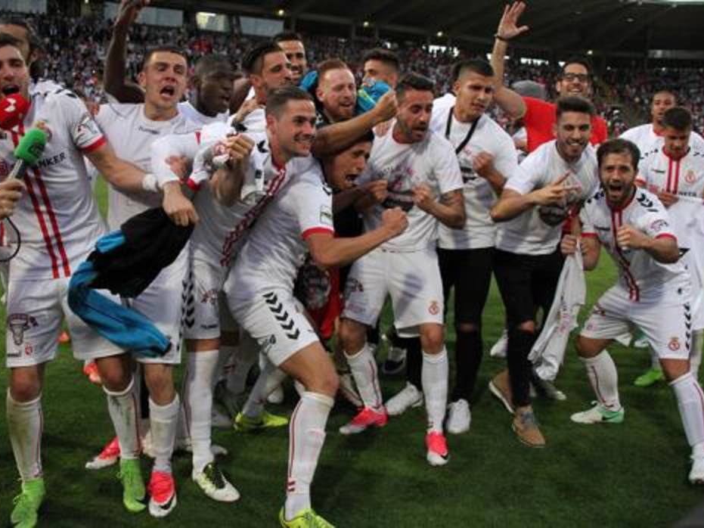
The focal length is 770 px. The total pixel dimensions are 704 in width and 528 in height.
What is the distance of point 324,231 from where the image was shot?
404cm

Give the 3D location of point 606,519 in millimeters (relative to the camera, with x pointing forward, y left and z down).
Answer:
(4243, -1376, 1380)

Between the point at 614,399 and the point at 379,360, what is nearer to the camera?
the point at 614,399

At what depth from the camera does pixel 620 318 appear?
206 inches

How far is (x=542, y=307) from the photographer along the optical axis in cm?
609

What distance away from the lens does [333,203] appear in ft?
16.3

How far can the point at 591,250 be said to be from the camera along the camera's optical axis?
5.51 m

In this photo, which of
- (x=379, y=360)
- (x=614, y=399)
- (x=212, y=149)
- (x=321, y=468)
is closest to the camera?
(x=212, y=149)

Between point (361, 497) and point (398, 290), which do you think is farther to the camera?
point (398, 290)

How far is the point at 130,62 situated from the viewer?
1370 inches

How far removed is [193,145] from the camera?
412 centimetres

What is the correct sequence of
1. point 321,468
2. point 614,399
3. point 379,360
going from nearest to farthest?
1. point 321,468
2. point 614,399
3. point 379,360

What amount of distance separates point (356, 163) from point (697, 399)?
2564 millimetres

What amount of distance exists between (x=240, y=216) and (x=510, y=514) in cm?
221

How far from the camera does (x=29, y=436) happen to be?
12.7 ft

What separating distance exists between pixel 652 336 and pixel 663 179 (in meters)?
1.92

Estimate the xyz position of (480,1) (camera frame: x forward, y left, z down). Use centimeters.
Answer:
(4701, -774, -1585)

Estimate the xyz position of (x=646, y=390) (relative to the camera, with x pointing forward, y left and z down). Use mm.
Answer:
(6495, -2426, 1046)

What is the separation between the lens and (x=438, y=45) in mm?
54886

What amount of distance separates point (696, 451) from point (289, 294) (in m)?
2.66

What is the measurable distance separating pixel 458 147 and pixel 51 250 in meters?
3.01

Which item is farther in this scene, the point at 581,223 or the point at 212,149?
the point at 581,223

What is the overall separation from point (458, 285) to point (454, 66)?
1660 millimetres
